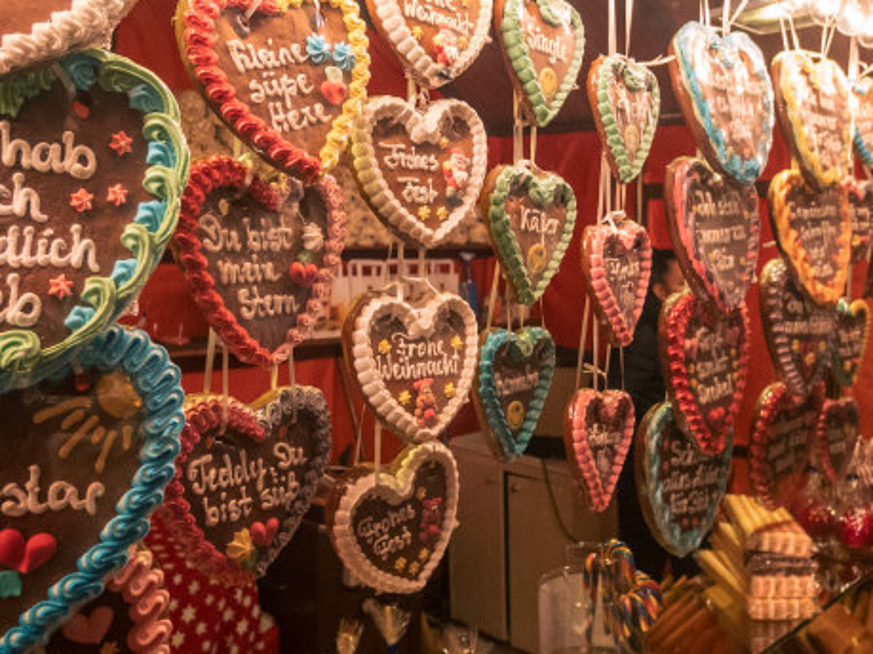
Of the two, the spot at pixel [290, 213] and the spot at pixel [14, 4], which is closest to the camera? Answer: The spot at pixel [14, 4]
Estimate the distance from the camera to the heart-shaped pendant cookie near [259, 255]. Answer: ~107.3 centimetres
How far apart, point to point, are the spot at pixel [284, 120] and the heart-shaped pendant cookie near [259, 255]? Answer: ~11.4 centimetres
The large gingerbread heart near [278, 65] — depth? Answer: ~105.9 centimetres
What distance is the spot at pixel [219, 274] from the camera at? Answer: ~103.9 centimetres
